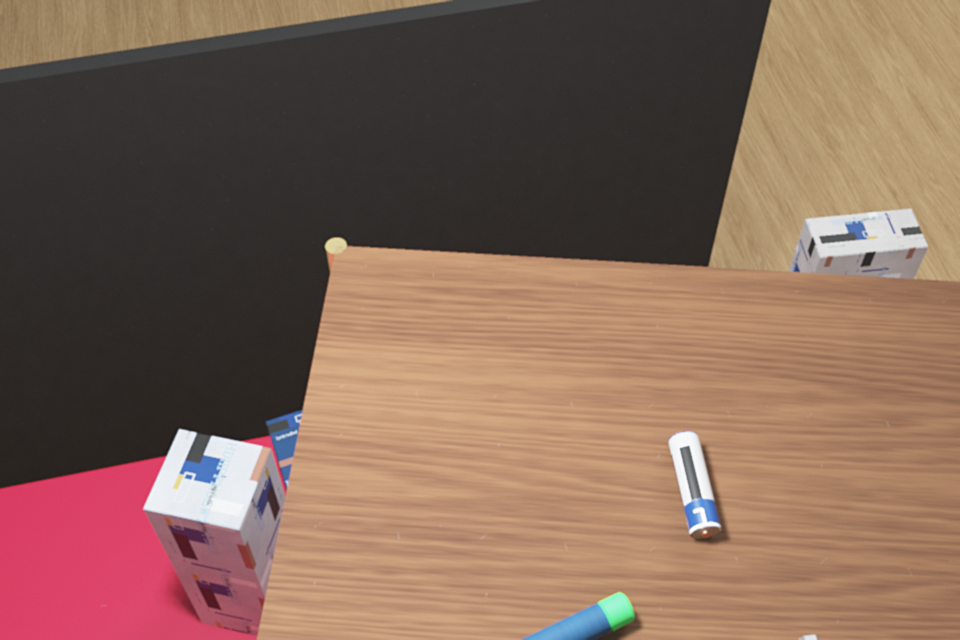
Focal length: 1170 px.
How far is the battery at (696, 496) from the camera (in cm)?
56.3
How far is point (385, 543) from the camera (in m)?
0.539
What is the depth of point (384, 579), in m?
0.528
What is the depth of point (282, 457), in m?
0.925
